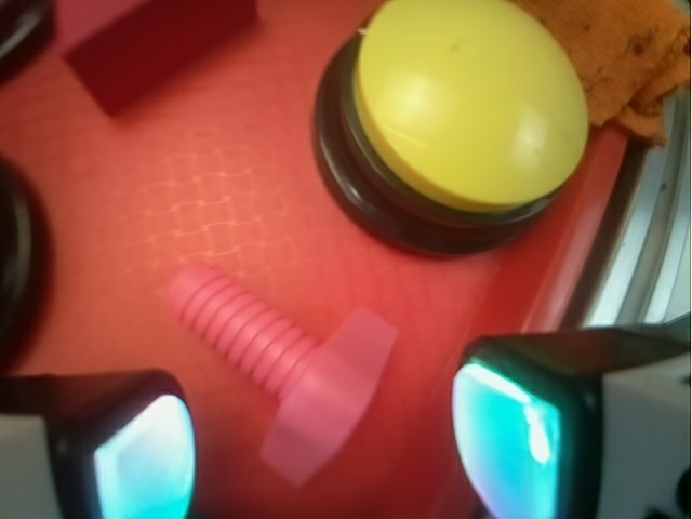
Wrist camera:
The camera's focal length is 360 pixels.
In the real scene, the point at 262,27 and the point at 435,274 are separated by 109 millimeters, point to point.
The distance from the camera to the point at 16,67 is 114 millimeters.
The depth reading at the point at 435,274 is 119 millimeters.
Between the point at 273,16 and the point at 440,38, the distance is 70 millimeters.
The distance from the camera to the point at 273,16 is 128 millimeters.
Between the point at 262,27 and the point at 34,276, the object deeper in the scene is the point at 262,27.
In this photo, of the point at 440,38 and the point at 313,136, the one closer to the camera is the point at 440,38.
